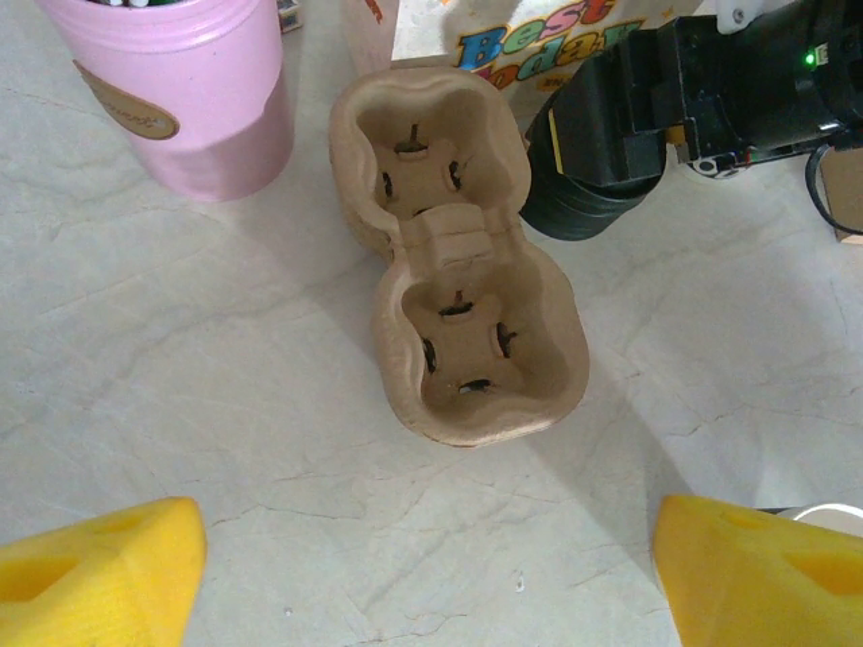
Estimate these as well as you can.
sideways alignment to the cup carrier: Right by 1.9cm.
tool tip to the cup carrier along axis: 20.1cm.
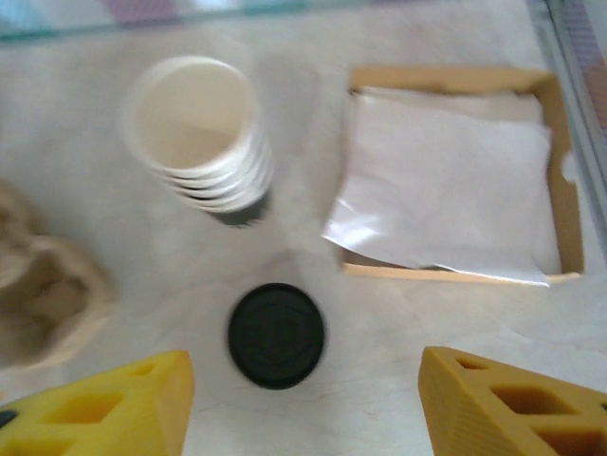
sideways alignment to the cardboard tray located at (560,142): Right by 25.9cm.
tool tip to the cardboard tray located at (560,142) along axis: 30.4cm.
